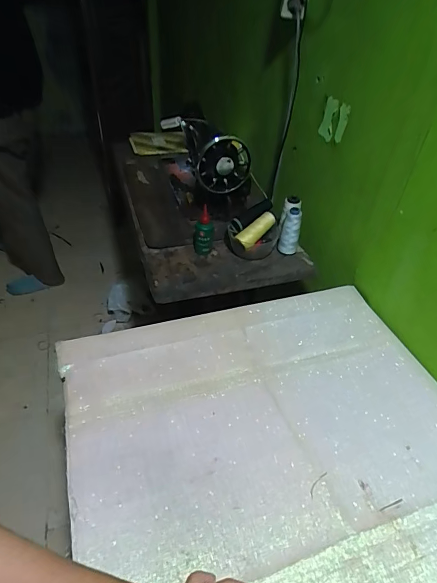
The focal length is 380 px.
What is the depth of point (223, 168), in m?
0.866
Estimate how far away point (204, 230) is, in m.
0.874
